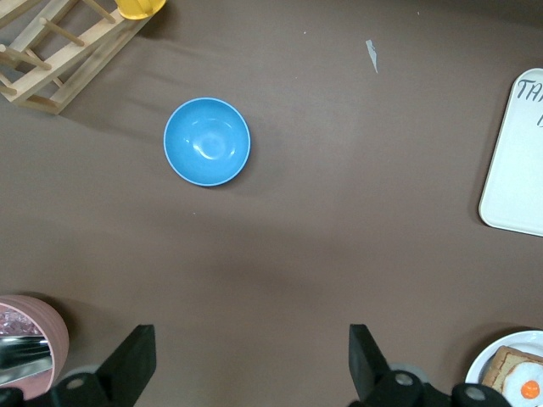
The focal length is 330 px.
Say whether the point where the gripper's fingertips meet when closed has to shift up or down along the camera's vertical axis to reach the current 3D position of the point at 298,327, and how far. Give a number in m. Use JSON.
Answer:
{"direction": "down", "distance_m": 0.157}

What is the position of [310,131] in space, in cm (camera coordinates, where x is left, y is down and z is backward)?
(-6.2, -12.7, -55.0)

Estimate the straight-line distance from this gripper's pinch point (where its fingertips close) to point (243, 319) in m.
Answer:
0.46

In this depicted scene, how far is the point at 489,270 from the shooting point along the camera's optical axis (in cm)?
57.7

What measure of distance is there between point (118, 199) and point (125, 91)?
184 millimetres

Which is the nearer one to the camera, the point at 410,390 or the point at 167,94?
the point at 410,390

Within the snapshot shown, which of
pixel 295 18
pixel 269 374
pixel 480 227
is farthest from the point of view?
pixel 269 374

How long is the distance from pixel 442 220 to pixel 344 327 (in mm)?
257

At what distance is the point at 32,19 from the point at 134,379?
648 millimetres

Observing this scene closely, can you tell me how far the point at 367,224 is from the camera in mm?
570

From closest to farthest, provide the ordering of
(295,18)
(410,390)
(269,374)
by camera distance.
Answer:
(410,390) → (295,18) → (269,374)

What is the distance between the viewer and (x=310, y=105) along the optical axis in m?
0.55

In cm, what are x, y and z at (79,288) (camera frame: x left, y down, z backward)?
(35.4, 14.8, -59.3)

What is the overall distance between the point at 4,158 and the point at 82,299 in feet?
0.92

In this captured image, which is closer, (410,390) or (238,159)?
(410,390)

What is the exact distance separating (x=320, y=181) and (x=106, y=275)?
0.42m

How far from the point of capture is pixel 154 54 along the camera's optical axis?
0.54 metres

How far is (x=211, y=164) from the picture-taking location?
54.5cm

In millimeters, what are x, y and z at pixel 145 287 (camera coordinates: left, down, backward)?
(232, 145, -591)

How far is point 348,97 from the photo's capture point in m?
0.54

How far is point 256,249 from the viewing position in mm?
578

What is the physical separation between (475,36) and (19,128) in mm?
773

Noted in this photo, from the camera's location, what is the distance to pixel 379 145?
55.2 centimetres

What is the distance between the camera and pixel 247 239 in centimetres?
57.6

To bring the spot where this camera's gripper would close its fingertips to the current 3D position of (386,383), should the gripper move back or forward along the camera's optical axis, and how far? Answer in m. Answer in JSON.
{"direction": "back", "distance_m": 0.061}

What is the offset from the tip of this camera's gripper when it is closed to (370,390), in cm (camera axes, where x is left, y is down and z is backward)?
(-4.4, 0.1, 5.1)

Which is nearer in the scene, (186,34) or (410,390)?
(410,390)
